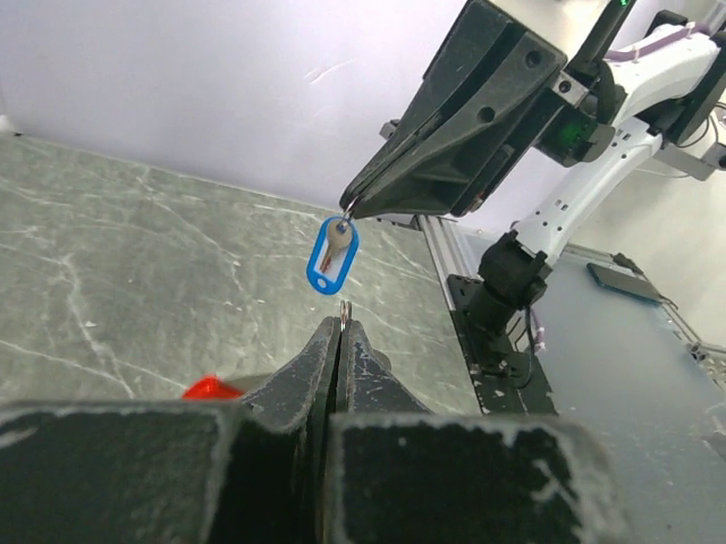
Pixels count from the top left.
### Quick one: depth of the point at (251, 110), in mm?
727 mm

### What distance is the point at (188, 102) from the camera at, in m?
0.710 m

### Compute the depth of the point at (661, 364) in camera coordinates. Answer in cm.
75.4 cm

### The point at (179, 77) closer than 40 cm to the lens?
nope

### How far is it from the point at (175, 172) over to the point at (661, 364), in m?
0.881 m

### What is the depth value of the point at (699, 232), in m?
1.007 m

